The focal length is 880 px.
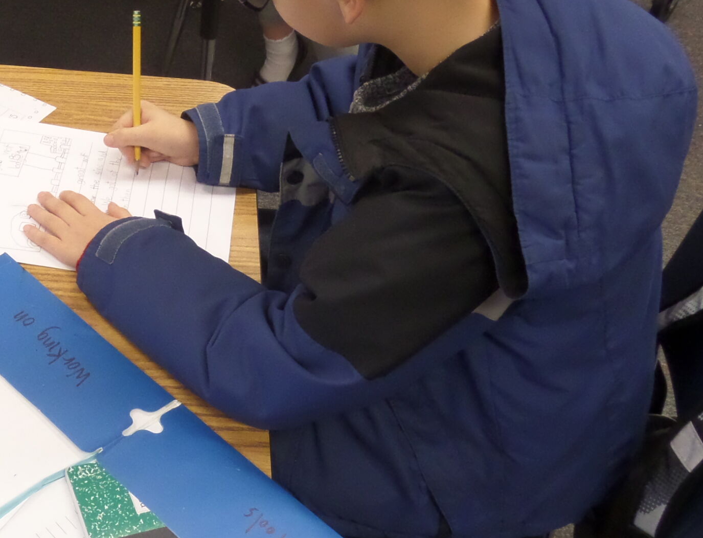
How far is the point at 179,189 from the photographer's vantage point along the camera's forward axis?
929 millimetres

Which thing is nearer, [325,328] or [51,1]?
[325,328]

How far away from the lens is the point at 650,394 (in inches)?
39.2

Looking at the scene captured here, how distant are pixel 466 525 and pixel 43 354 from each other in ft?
1.53

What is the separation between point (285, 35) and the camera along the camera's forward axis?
221 centimetres

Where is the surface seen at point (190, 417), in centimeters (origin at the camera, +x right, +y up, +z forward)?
(-13, -12, 72)

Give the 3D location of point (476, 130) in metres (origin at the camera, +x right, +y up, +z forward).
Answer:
(0.09, 0.11, 0.68)

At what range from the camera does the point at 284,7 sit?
0.79 m

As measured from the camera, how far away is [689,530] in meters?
0.82

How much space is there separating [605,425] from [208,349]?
0.42 metres

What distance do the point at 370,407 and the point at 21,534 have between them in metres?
0.37

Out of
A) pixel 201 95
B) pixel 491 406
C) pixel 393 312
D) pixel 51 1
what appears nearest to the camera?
pixel 393 312

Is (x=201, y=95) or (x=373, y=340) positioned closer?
(x=373, y=340)

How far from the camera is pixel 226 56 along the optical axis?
7.80 feet

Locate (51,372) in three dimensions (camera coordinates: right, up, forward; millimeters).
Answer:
(-252, -87, 720)

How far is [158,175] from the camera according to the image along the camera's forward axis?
0.94 meters

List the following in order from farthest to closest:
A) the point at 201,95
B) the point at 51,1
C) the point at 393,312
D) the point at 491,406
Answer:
the point at 51,1 → the point at 201,95 → the point at 491,406 → the point at 393,312

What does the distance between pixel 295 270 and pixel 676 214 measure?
4.67 feet

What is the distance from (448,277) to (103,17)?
6.56 ft

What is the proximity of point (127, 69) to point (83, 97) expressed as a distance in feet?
4.39

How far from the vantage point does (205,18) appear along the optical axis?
1.89 m

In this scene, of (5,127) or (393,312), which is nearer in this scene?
(393,312)

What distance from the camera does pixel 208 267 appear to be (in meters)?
0.79
